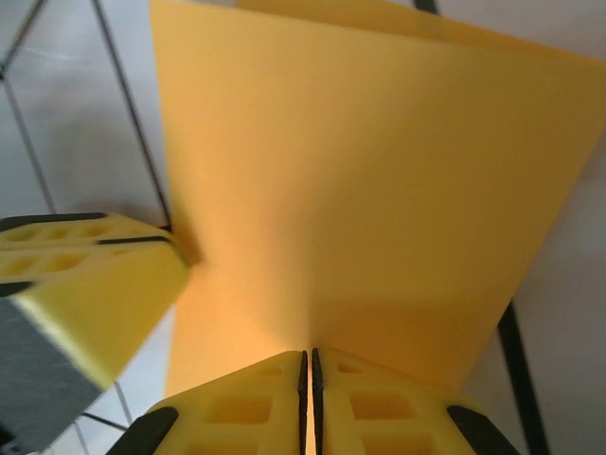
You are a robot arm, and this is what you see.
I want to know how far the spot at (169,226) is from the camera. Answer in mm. Roughly 132mm from the viewpoint.
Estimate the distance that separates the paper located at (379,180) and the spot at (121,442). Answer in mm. Estimated: 63mm.
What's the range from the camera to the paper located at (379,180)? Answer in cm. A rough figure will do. Around 7cm.
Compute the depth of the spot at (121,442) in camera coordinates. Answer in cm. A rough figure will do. About 6cm.
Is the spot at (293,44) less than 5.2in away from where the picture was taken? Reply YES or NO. YES.
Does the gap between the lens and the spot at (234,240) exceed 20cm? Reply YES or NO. NO.
